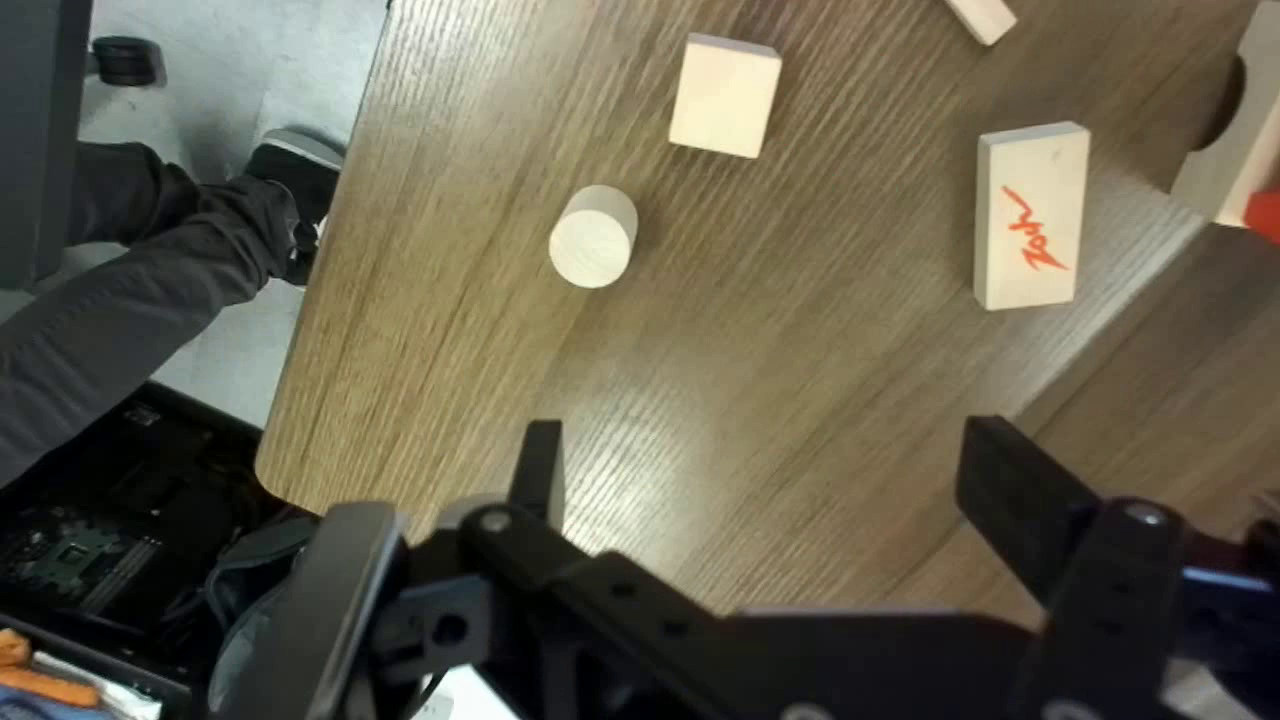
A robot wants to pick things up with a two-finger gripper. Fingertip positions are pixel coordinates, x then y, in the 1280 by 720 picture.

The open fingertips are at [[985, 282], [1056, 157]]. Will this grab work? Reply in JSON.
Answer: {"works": false, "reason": "too_narrow"}

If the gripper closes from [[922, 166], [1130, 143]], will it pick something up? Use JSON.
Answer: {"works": true}

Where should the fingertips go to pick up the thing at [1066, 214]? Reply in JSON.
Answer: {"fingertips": [[941, 223], [1101, 202]]}

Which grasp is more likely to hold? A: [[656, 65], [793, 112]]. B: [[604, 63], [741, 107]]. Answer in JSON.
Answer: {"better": "A", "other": "finger_hits_object"}

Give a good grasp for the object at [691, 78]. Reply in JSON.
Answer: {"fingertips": [[650, 72], [800, 102]]}

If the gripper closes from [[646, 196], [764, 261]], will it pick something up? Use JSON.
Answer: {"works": false, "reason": "finger_hits_object"}

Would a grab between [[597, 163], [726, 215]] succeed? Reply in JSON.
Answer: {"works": false, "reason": "slips"}

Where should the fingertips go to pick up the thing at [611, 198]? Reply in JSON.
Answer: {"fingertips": [[540, 195], [660, 256]]}

